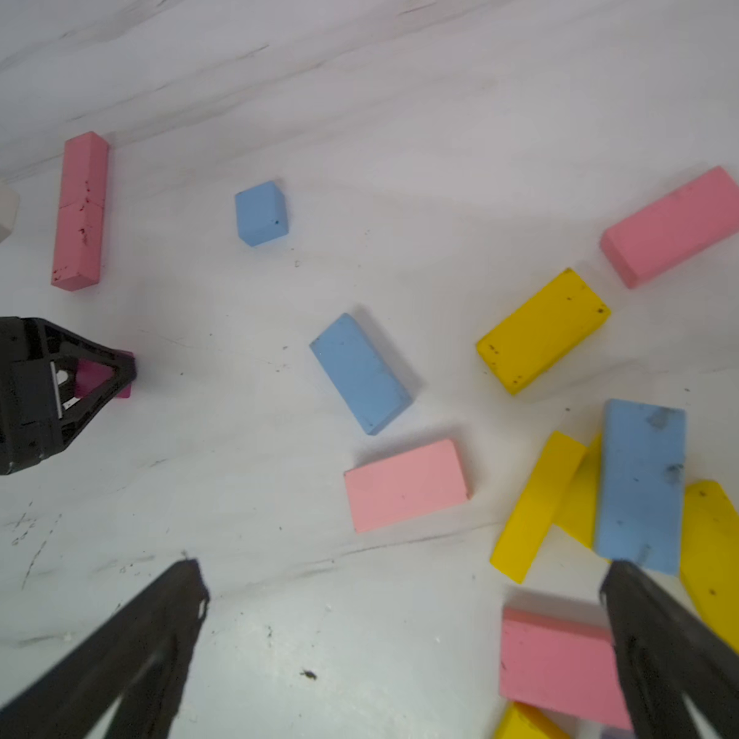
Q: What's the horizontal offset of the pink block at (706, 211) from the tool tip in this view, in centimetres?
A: right 14.7
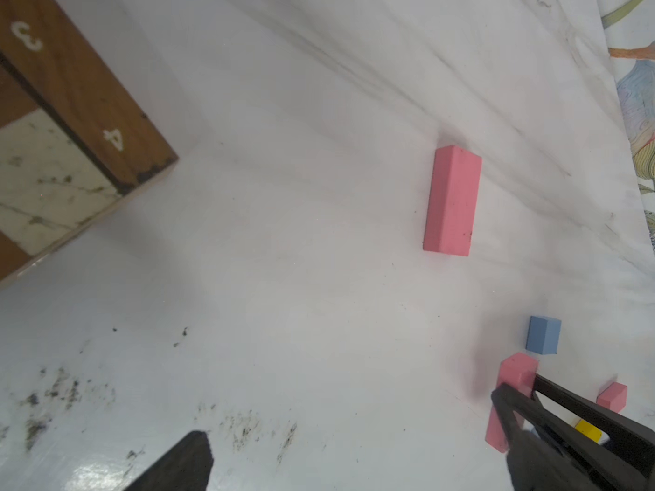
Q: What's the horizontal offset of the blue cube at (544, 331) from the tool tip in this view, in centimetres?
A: right 16.2
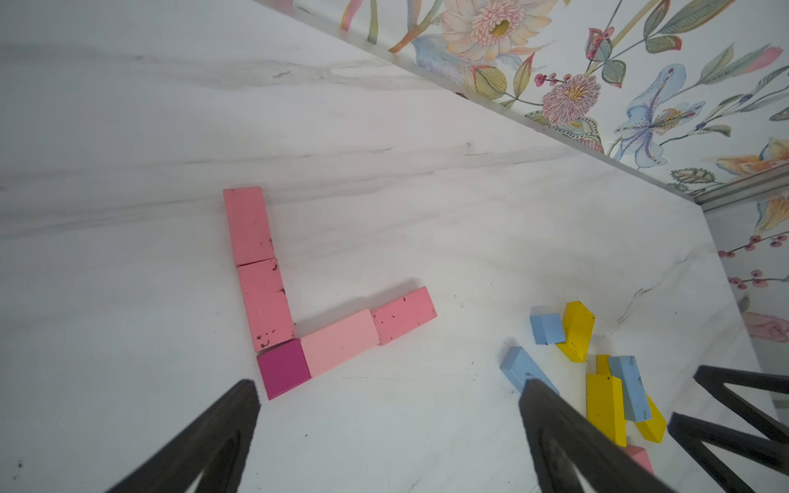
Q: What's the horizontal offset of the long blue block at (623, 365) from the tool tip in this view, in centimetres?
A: right 25.7
